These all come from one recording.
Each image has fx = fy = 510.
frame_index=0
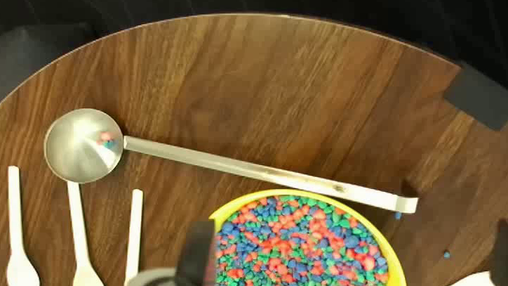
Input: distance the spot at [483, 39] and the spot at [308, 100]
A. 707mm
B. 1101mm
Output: A
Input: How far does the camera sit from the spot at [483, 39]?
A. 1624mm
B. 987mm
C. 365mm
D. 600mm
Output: B
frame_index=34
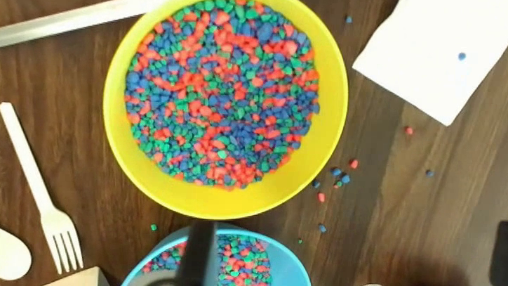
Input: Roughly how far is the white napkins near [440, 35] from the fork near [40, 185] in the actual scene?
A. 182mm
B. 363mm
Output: B
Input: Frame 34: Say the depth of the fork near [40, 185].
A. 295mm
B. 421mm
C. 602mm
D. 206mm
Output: B
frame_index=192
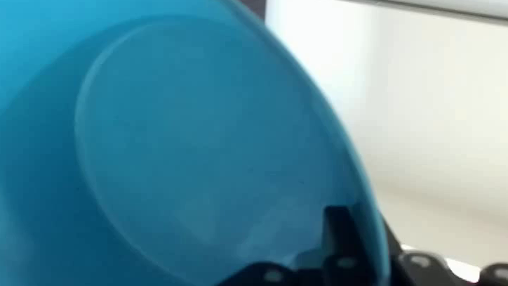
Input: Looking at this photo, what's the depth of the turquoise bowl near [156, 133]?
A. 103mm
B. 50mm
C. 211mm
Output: C
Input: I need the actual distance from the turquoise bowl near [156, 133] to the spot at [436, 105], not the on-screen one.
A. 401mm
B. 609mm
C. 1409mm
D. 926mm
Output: C
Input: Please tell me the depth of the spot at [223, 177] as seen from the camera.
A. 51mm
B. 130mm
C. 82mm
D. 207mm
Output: D
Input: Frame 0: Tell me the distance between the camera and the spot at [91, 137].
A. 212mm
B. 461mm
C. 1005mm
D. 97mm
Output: B
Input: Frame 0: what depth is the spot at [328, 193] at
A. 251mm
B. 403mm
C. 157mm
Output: B
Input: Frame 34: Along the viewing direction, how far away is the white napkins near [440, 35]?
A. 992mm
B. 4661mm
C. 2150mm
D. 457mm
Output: D
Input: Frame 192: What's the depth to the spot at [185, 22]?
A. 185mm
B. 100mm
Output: A
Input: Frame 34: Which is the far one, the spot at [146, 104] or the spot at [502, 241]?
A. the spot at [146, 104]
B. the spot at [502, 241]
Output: A
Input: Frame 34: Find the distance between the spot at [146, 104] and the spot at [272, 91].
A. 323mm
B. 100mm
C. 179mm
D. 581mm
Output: B
